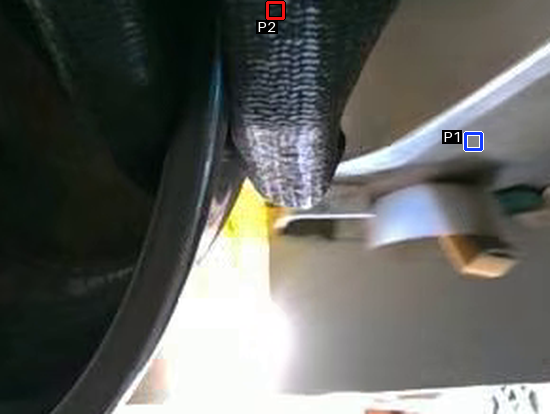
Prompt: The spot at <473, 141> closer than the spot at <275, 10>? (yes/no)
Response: No.

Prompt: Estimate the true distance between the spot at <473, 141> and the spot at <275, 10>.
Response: Looks like 57.6 centimetres.

